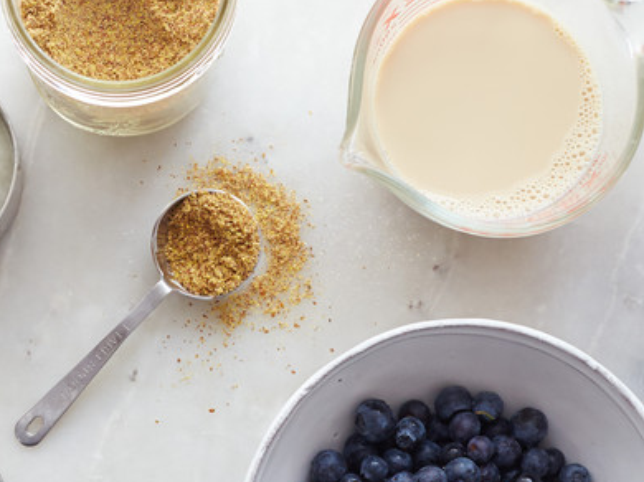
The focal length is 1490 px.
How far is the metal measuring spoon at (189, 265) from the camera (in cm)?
58.7
